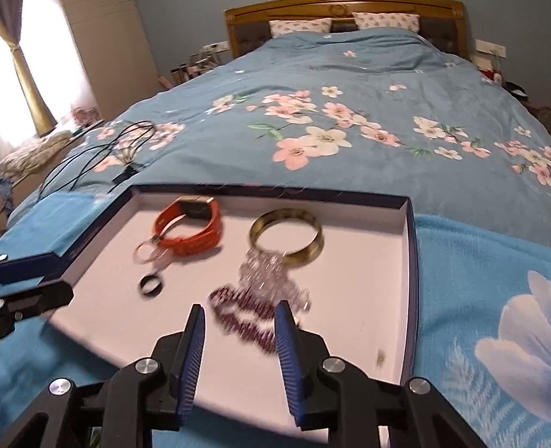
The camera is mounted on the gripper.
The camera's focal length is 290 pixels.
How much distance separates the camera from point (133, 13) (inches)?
78.7 inches
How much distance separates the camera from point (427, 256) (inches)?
8.1 inches
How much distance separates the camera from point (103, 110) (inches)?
80.2 inches
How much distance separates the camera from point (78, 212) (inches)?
13.7 inches
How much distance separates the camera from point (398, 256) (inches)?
8.4 inches
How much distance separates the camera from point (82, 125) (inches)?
79.4 inches
